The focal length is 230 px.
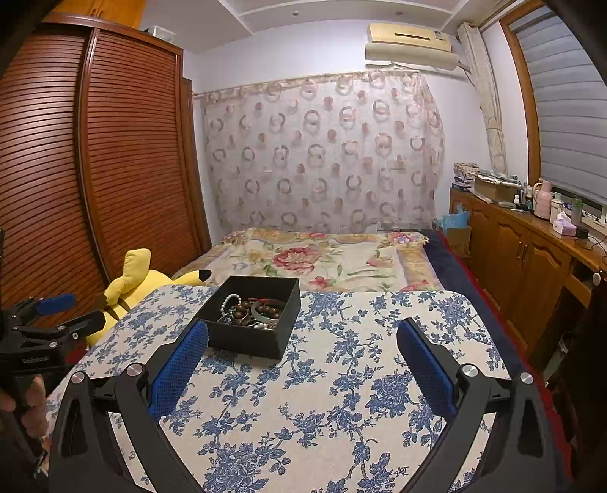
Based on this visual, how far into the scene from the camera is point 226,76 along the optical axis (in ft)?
5.793

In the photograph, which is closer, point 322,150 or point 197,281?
point 197,281

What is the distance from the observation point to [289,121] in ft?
6.203

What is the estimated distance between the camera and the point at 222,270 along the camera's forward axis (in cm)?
111.0

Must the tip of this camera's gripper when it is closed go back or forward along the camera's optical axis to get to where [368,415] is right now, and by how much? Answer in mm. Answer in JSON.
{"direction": "forward", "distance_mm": 72}

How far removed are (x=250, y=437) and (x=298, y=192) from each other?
2.111 meters

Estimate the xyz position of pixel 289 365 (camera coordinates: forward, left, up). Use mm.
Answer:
(283, 17, -143)

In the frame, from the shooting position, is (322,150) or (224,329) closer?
(224,329)

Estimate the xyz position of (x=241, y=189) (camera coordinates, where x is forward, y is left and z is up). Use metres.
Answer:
(2.214, 0.603, 0.665)

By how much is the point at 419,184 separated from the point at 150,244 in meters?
2.123

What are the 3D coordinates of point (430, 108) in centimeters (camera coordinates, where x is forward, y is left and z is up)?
(157.5, -116.7, 134.1)

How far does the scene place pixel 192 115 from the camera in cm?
184.5

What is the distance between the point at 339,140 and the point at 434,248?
50.86 inches

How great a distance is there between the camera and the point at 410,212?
78.99 inches

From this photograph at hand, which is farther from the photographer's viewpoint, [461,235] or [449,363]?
[461,235]

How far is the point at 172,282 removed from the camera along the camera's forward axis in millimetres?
739

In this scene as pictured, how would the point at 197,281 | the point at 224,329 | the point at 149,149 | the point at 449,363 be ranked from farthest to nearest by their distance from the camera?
the point at 149,149 > the point at 197,281 > the point at 224,329 > the point at 449,363

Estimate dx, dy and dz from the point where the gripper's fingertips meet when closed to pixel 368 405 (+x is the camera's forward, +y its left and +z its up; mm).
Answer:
(83, -72, -129)

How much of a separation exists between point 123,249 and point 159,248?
9.95 inches

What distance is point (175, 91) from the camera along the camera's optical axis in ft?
3.288

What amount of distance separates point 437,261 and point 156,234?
4.772 feet

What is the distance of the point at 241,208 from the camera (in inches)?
90.53

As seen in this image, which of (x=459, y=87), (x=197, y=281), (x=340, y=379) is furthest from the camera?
(x=459, y=87)

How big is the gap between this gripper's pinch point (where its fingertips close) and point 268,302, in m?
0.274

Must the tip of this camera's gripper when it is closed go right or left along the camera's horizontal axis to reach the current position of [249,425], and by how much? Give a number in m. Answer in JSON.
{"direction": "left", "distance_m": 0.058}

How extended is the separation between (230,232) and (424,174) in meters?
2.036

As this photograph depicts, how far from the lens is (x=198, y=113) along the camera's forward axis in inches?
75.48
